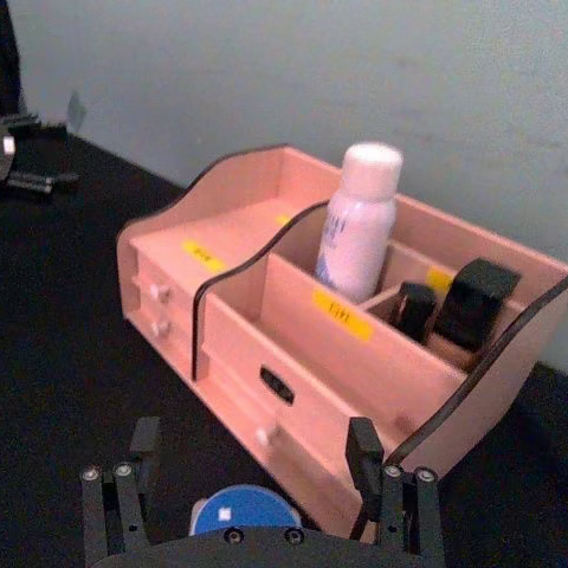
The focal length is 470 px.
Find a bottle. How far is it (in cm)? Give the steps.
Location: (362, 206)
Edge pixels: (327, 212), (391, 228)
Span in the image = √((391 − 327)² + (228 − 212)²) = 66 px
True span ≈ 4.1 cm
Distance = focal length × true span / span in the image = 470 × 4.1 / 66 = 29.2 cm
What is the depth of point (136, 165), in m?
0.770
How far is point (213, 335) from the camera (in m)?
0.331
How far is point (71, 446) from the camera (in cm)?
32.0
